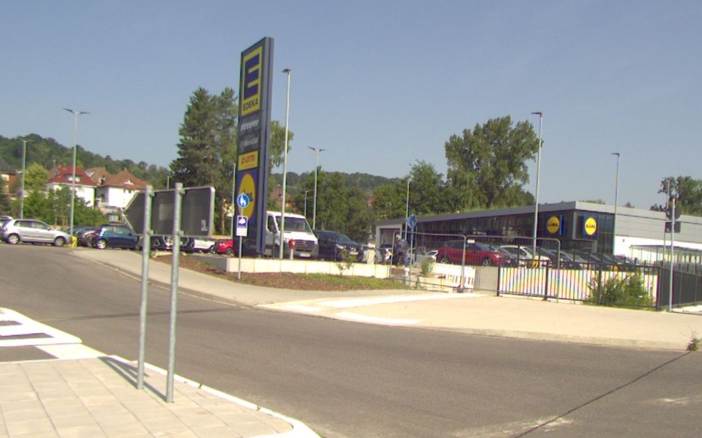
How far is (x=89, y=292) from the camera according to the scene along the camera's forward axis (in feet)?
50.1

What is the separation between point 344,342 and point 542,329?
441 cm

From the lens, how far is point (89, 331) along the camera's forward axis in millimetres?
10053

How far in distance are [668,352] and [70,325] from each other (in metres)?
10.3

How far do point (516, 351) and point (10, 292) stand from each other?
11.0 m

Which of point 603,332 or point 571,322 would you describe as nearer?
point 603,332

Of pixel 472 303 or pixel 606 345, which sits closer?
pixel 606 345

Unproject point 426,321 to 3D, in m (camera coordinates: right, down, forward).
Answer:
(1.60, 2.08, 13.48)

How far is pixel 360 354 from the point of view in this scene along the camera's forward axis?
9381 millimetres

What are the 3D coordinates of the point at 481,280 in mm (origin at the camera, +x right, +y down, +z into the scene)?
(6122, 2809, 30200)

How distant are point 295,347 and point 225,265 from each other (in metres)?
13.2

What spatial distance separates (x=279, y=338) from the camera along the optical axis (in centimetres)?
1039

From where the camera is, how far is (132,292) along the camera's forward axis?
16088mm

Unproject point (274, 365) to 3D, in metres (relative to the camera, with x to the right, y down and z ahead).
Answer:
(-1.01, 1.83, 8.26)

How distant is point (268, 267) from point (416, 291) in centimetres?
541

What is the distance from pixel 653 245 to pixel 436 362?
221 feet

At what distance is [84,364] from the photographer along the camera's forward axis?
22.3 ft

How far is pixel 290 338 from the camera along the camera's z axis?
1044cm

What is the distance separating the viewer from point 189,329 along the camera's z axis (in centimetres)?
1091

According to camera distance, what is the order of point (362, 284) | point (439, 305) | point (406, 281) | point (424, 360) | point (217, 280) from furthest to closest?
point (406, 281), point (362, 284), point (217, 280), point (439, 305), point (424, 360)

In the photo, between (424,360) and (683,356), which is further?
(683,356)

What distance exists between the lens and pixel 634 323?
14344mm

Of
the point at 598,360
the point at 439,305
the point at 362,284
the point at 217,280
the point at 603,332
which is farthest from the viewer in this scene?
the point at 362,284
